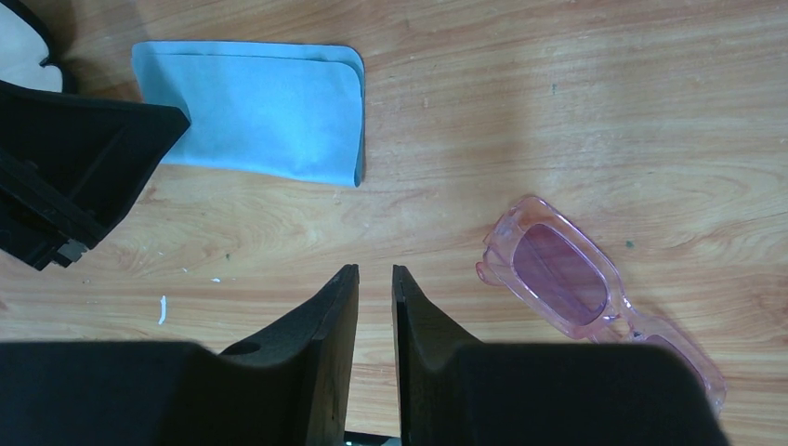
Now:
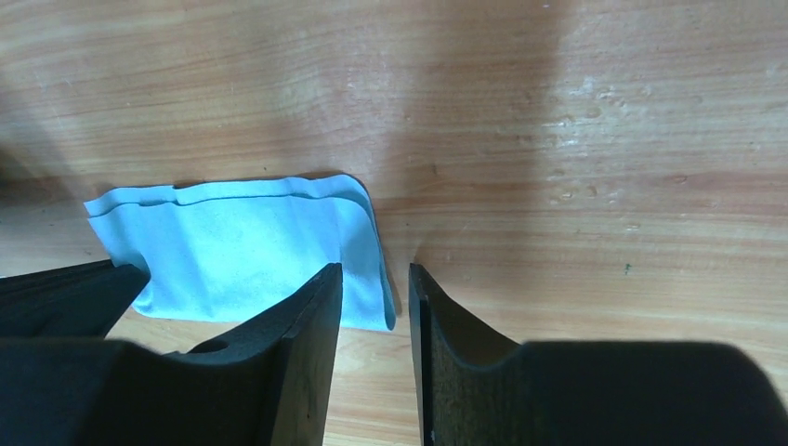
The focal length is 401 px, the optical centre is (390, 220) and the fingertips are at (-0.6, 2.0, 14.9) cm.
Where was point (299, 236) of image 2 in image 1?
[303, 95]
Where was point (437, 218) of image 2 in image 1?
[411, 67]
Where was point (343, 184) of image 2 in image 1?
[344, 52]
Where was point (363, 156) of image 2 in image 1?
[358, 21]
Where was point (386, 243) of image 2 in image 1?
[371, 98]
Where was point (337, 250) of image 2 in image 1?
[331, 111]
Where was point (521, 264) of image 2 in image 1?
[477, 99]
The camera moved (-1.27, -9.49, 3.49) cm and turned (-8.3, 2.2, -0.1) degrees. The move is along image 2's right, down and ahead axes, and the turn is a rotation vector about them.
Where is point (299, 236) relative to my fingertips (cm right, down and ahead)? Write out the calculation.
In image 1: (303, 95)
Lens distortion: small
Without the rotation = (303, 95) rotated by (8.3, -2.2, 0.1) degrees = (281, 26)
Shift in y = 26 − 236 = -210 px
Pixels from centre = 26 − 220 = -194 px
Depth = (focal length × move down − pixels from centre × move ahead) ÷ shift = (401 × (-9.49) − (-194) × 3.49) ÷ (-210) = (-3805.49 − (-677.06)) ÷ (-210) = -3128.43 ÷ (-210) = 14.9 cm
Right of the camera = (x − centre x) × depth ÷ focal length = (299 − 390) × 14.9 ÷ 401 = -3.4 cm
Down from the camera = (y − centre y) × depth ÷ focal length = (236 − 220) × 14.9 ÷ 401 = 0.6 cm
Offset = (right, down, depth) − fingertips = (-3.4, 0.6, 14.9) − (-0.6, 2.0, 14.9) = (-2.8, -1.4, 0.0) cm
Would closing now pinch that exact spot? maybe
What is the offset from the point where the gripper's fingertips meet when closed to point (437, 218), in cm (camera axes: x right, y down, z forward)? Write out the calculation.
In image 1: (411, 67)
Lens distortion: small
Without the rotation = (411, 67) rotated by (8.3, -2.2, 0.1) degrees = (397, -4)
Shift in y = -4 − 218 = -222 px
Pixels from centre = -4 − 220 = -224 px
Depth = (focal length × move down − pixels from centre × move ahead) ÷ shift = (401 × (-9.49) − (-224) × 3.49) ÷ (-222) = (-3805.49 − (-781.76)) ÷ (-222) = -3023.73 ÷ (-222) = 13.6 cm
Right of the camera = (x − centre x) × depth ÷ focal length = (437 − 390) × 13.6 ÷ 401 = 1.6 cm
Down from the camera = (y − centre y) × depth ÷ focal length = (218 − 220) × 13.6 ÷ 401 = -0.1 cm
Offset = (right, down, depth) − fingertips = (1.6, -0.1, 13.6) − (-0.6, 2.0, 14.9) = (2.2, -2.1, -1.3) cm
Would closing now pinch that exact spot? no
